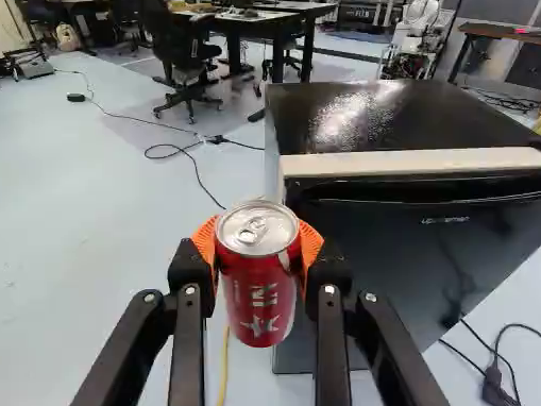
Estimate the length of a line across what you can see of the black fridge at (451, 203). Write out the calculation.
Physical size ≈ 53.0 cm
Endpoints: (337, 83), (514, 269)
Apparent size = sqrt((514 - 337)^2 + (269 - 83)^2) = 257 px
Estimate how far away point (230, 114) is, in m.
2.384
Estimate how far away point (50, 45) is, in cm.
462.3
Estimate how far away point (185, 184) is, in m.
1.590
